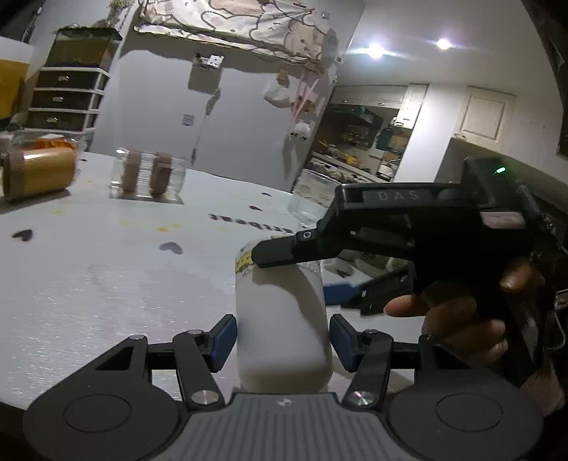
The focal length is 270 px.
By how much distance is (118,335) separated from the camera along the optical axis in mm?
158

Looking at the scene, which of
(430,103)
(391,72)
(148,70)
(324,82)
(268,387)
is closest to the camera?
(268,387)

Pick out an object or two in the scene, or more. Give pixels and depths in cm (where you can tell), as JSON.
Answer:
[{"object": "glass bowl", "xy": [312, 199]}, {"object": "white table", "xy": [107, 284], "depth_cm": 19.6}, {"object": "amber jar", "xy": [41, 172]}, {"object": "clear jar", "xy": [147, 173]}]

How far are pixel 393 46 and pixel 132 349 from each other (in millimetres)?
2299

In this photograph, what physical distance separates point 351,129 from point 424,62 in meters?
1.985

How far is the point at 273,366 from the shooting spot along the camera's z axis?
4.86 inches

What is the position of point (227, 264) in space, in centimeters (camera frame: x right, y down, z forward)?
(-6.5, 0.6, 30.9)

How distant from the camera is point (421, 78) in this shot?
1691mm

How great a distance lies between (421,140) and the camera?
1.837 metres

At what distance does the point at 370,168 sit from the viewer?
298.8 centimetres

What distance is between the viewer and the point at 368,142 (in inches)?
120.93

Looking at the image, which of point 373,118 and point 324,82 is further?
point 373,118

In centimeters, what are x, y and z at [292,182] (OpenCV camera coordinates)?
(5.2, -42.4, 144.3)

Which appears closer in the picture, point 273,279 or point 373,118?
point 273,279

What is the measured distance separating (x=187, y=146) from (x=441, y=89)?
2.039 meters

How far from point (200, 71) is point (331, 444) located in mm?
1367

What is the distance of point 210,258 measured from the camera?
0.304 meters

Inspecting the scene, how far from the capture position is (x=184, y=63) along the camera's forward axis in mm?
924
